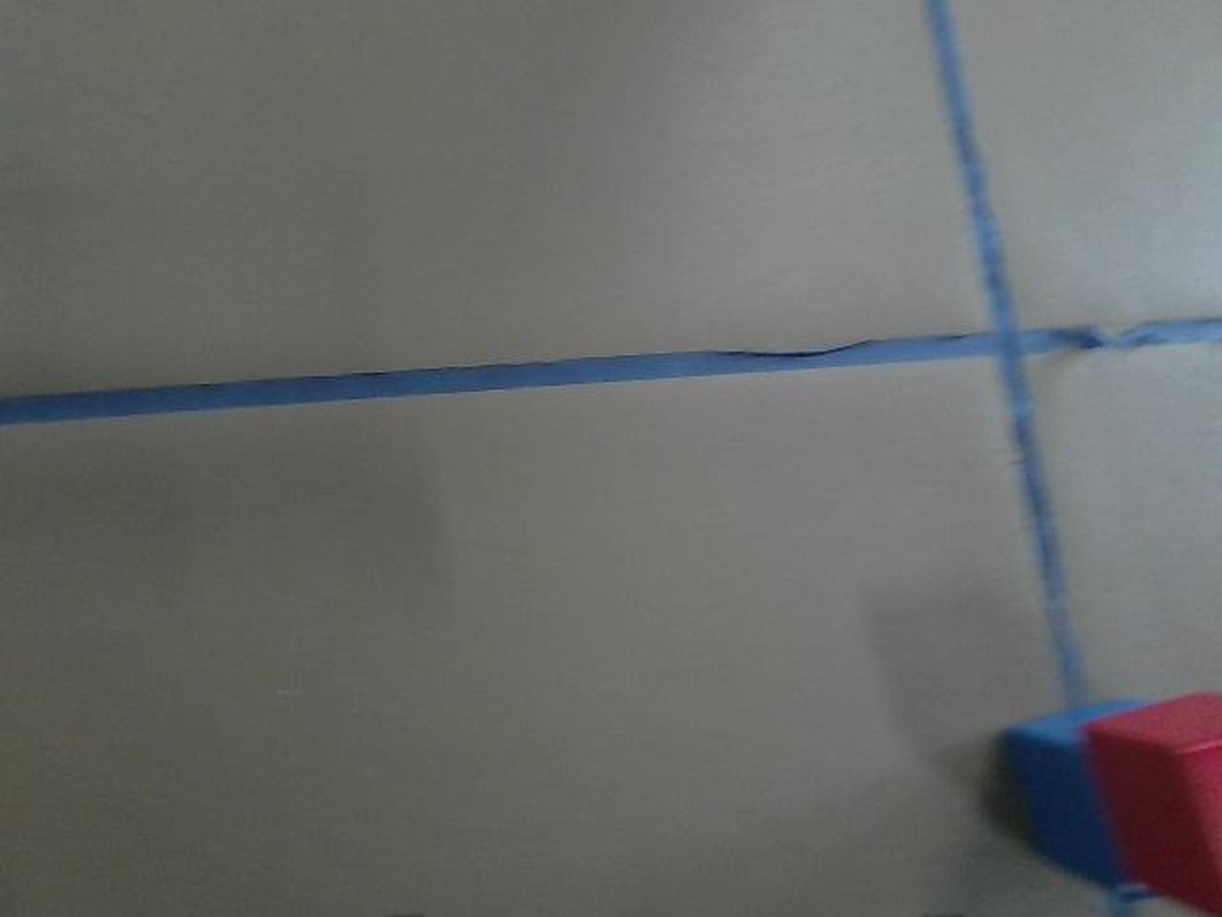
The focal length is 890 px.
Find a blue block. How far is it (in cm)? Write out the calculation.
Location: (1045, 749)
Edges: (1060, 865), (1077, 707)
Apparent size = √((1077 − 1060)² + (865 − 707)²) = 159 px
Physical size ≈ 5.9 cm
Distance from the camera = focal length × physical size / apparent size = 890 × 5.9 / 159 = 33.0 cm
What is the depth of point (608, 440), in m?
0.324
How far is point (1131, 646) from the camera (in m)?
0.336
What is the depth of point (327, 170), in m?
0.330
